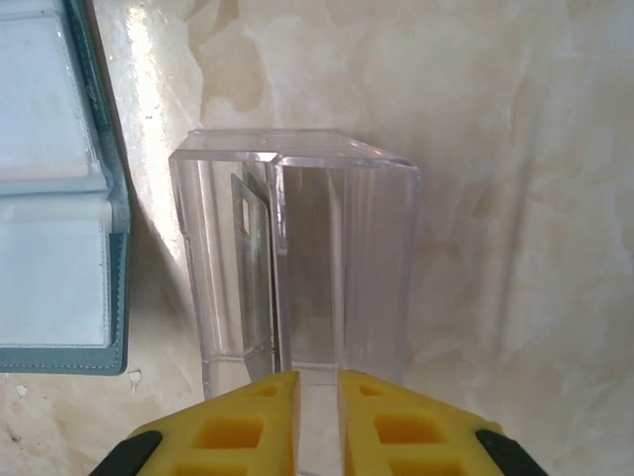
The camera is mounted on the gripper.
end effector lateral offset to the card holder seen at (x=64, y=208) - 103 millimetres to the left
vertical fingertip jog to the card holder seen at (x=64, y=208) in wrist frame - 16 millimetres up
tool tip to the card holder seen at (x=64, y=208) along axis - 79 millimetres
